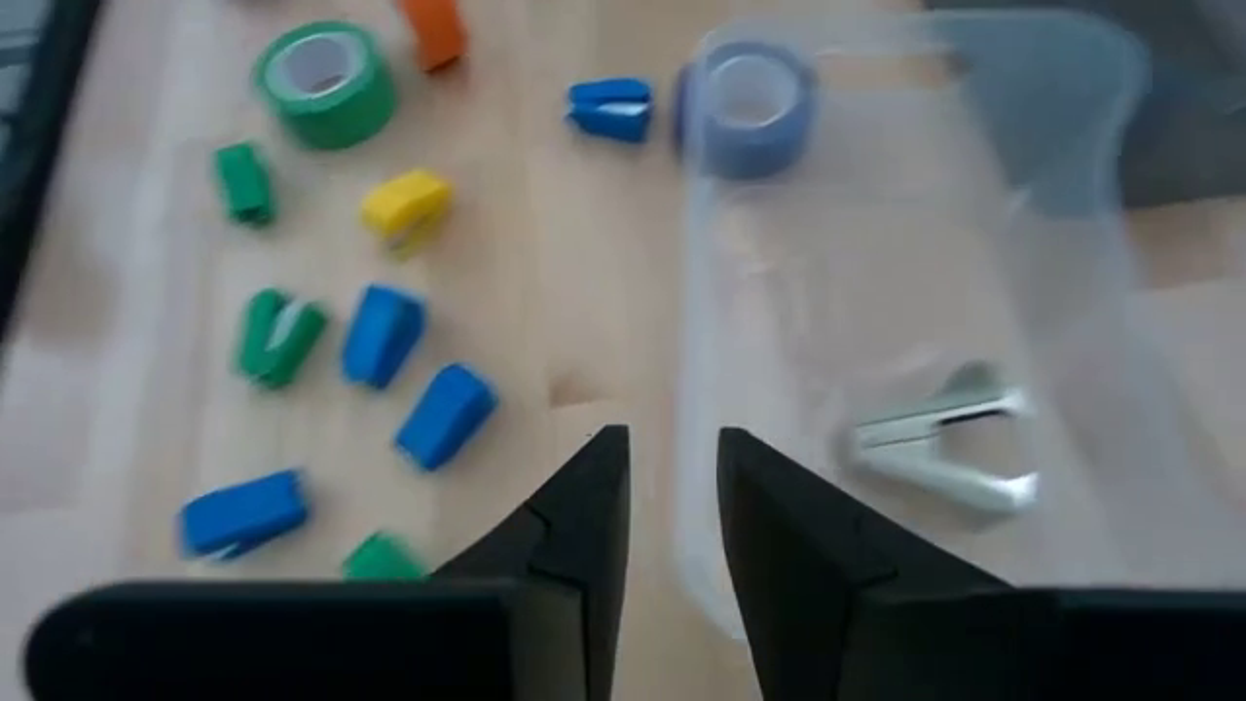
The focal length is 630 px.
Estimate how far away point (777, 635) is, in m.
0.08
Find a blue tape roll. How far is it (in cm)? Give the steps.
Position in the image: (754, 147)
Edges: (674, 110), (814, 110)
Span in the image = 814 - 674 = 140 px
True span ~ 6.1 cm
Depth = focal length * true span / span in the image = 630 * 6.1 / 140 = 27.4 cm
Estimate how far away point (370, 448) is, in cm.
24.3
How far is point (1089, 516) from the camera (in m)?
0.22
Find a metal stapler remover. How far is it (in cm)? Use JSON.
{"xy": [898, 450], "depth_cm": 21.5}
